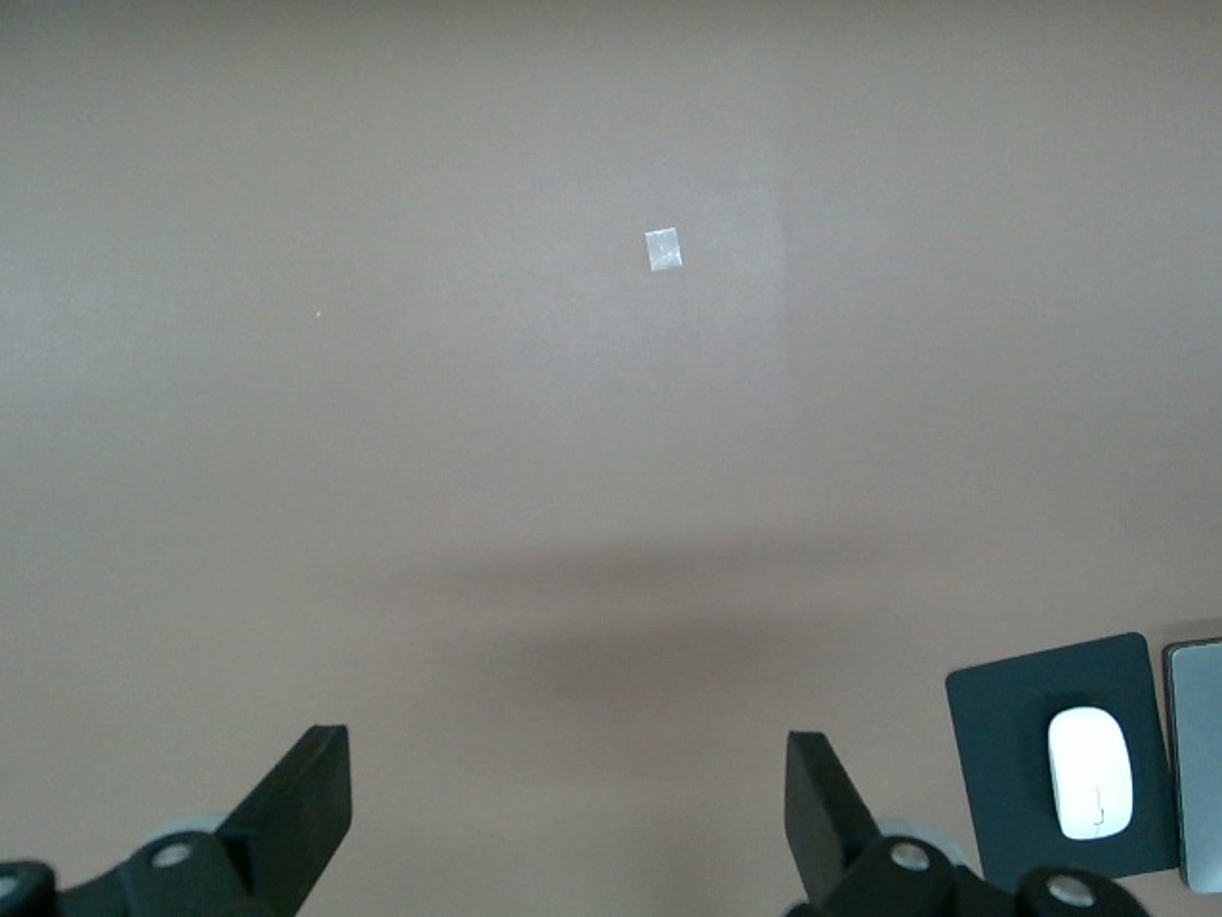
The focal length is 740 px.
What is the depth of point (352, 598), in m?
0.61
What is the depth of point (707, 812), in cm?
62.2
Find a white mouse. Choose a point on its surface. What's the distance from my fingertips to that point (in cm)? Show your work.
Where the fingertips would meet: at (570, 747), depth ≈ 16.4 cm
White mouse: at (1087, 770), depth ≈ 58.2 cm
Forward = object depth - fingertip depth = 58.2 - 16.4 = 41.8 cm
Right of the fingertips ≈ 38.4 cm
Down from the fingertips ≈ 17.9 cm
Distance = √(forward² + right² + down²) = √(41.8² + 38.4² + 17.9²) = 59.5 cm
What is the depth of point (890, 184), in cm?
56.0
